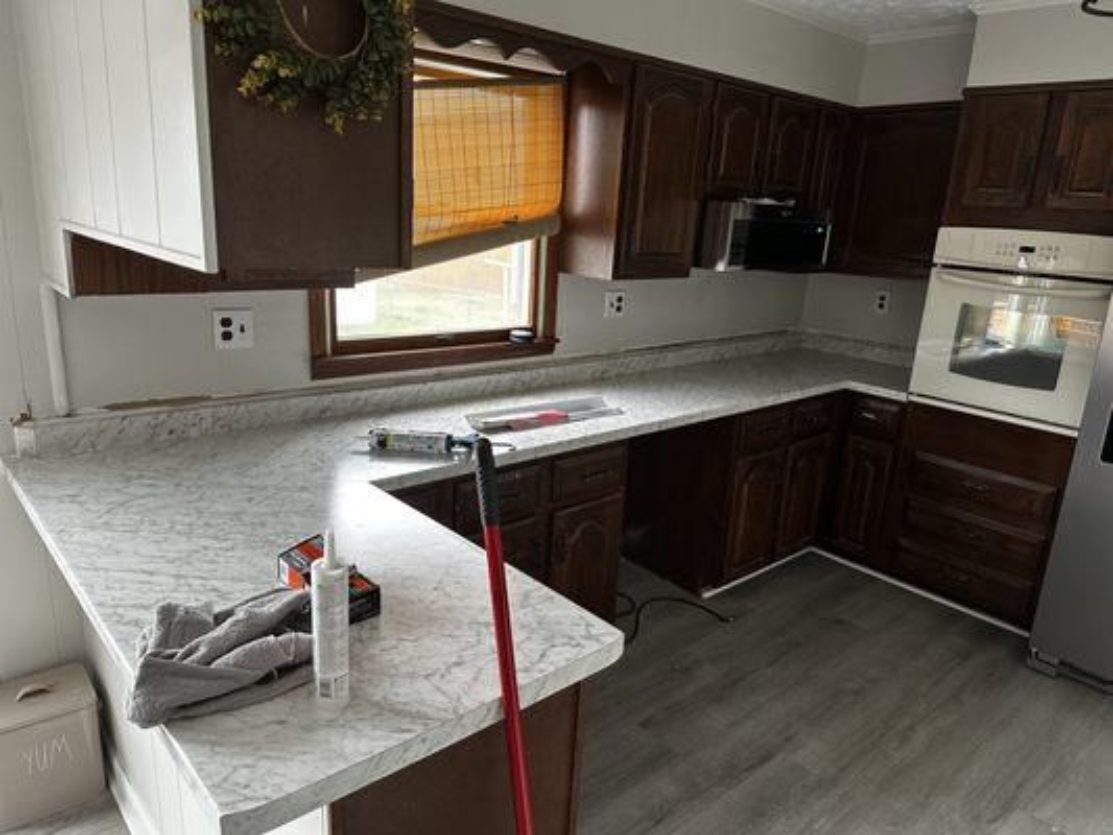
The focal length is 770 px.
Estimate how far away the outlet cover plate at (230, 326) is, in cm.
220.9
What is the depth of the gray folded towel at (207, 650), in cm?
106.4
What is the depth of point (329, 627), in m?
1.021
